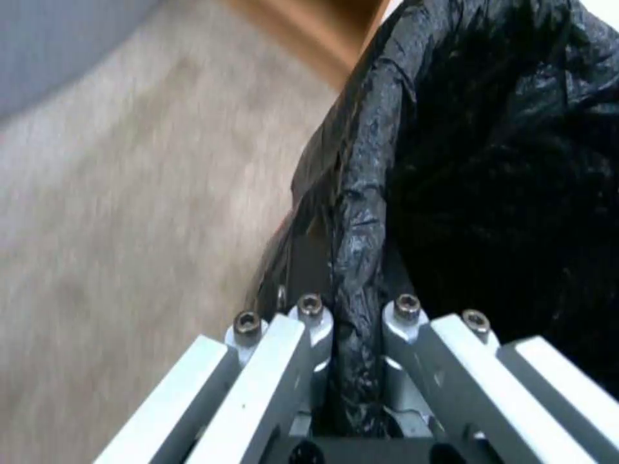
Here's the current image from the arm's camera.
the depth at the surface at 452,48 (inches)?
Maybe 6.1 inches.

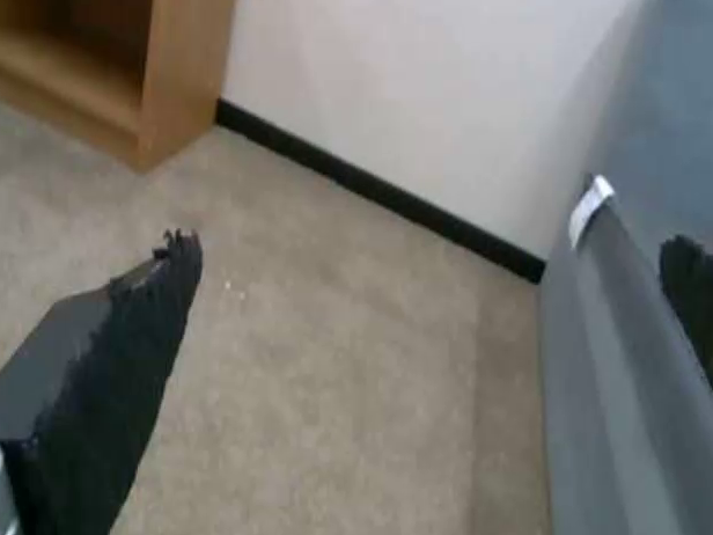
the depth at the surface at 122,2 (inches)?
Maybe 51.6 inches.

